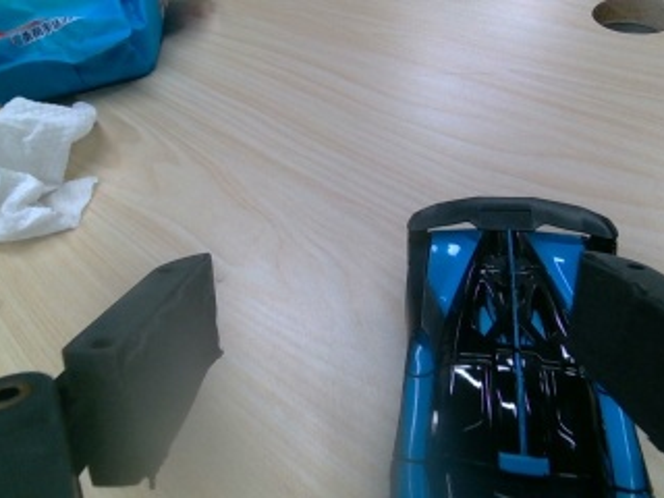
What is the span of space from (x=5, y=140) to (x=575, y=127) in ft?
0.941

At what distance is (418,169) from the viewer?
22.1 centimetres

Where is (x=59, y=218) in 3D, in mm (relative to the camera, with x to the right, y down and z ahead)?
(-138, -15, 233)

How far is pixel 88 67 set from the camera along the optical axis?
30.1 centimetres

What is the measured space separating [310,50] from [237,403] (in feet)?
0.789

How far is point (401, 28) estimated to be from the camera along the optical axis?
1.010 feet

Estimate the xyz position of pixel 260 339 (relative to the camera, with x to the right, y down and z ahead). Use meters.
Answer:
(-0.028, 0.035, 0.177)

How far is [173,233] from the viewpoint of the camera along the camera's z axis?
0.726ft

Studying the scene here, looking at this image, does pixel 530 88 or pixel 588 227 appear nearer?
pixel 588 227

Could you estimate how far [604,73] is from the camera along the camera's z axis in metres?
0.242

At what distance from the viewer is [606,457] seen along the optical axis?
11.0cm

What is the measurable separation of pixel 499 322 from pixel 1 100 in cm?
34.2

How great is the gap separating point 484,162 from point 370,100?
82 mm

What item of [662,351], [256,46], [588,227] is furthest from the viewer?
[256,46]

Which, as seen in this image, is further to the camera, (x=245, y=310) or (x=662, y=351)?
(x=245, y=310)

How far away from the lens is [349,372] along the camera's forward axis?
0.163 meters

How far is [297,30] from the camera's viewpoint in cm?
32.9

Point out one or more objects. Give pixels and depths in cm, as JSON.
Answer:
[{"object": "toy car", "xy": [505, 364], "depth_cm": 12.4}]
